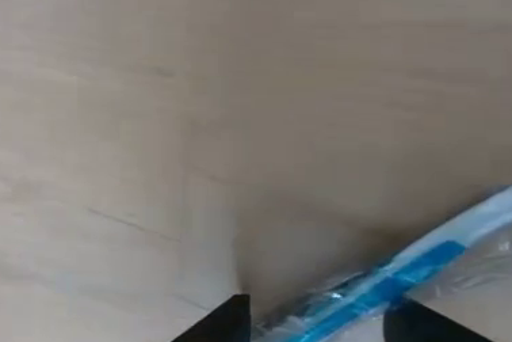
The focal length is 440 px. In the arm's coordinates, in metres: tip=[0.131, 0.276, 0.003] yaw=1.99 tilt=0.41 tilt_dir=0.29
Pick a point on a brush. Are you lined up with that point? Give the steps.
Brush: at (382, 295)
Where the gripper would land: (316, 306)
Error right in the image ≈ 0.015 m
Error up in the image ≈ 0.005 m
Image right, in the arm's axes = (cos(yaw), sin(yaw)) = (cos(1.99), sin(1.99)) = (-0.407, 0.913)
Image up, in the arm's axes = (-sin(yaw), cos(yaw)) = (-0.913, -0.407)
Move = error right × image right + error up × image up = 0.015 × (-0.407, 0.913) + 0.005 × (-0.913, -0.407) = (-0.011, 0.012) m
Goal = tip + move = (0.131, 0.276) + (-0.011, 0.012) = (0.120, 0.288) m
Length of the move = √((-0.011)² + 0.012²) = 0.016 m
Lined up (within 0.02 m)? 0.016 < 0.02, so yes
